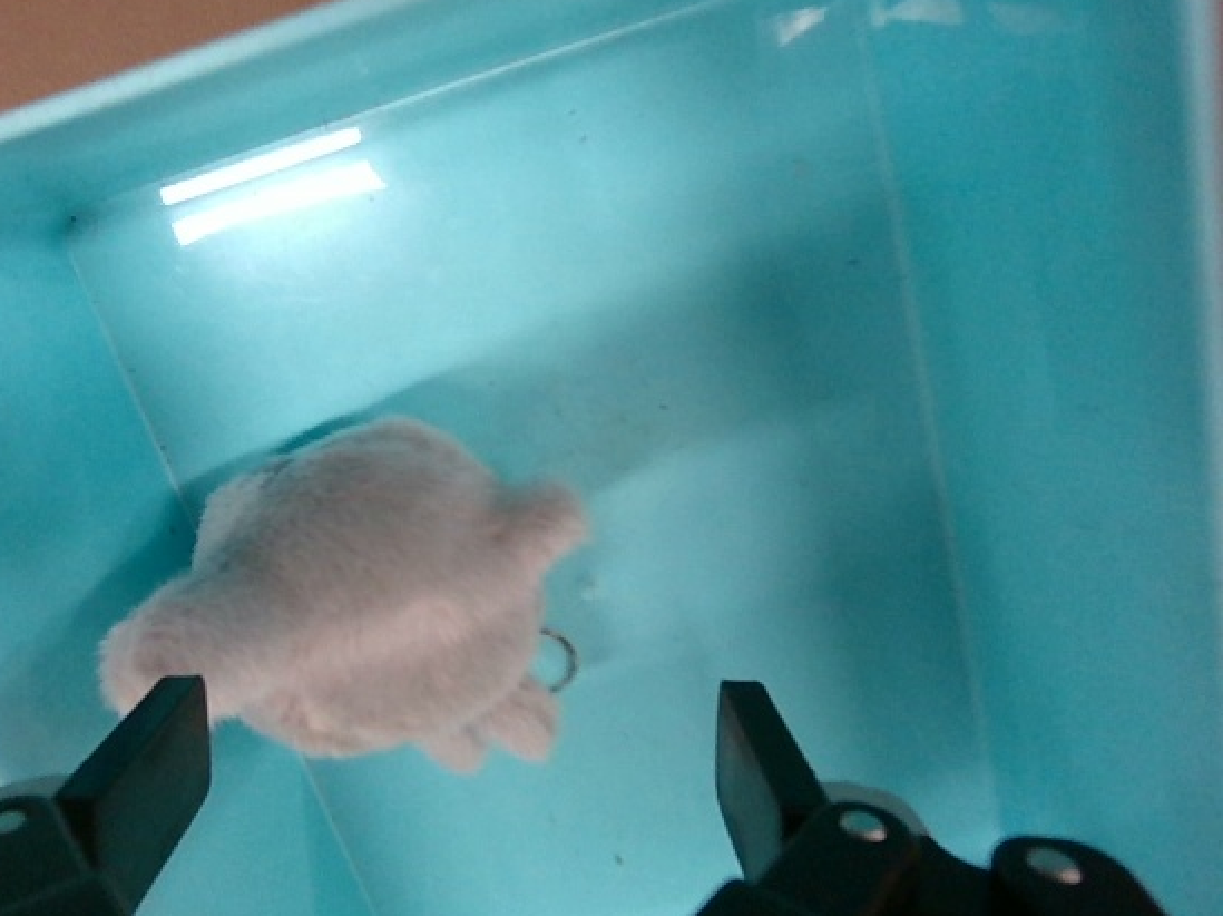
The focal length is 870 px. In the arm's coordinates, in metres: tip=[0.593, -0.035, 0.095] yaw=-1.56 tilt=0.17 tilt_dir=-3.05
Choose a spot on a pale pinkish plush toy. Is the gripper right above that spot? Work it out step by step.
Pale pinkish plush toy: at (364, 593)
Going straight down, the gripper lands at: (469, 642)
Error right in the picture ≈ -0.022 m
Error up in the picture ≈ 0.017 m
Picture right, in the arm's axes = (cos(yaw), sin(yaw)) = (cos(-1.56), sin(-1.56)) = (0.011, -1.000)
Picture up, in the arm's axes = (-sin(yaw), cos(yaw)) = (1.000, 0.011)
Move = error right × picture right + error up × picture up = -0.022 × (0.011, -1.000) + 0.017 × (1.000, 0.011) = (0.017, 0.022) m
Goal = tip + move = (0.593, -0.035) + (0.017, 0.022) = (0.610, -0.013) m
Distance to move = √(0.017² + 0.022²) = 0.028 m
Lined up (within 0.02 m)? 0.028 ≥ 0.02, so no
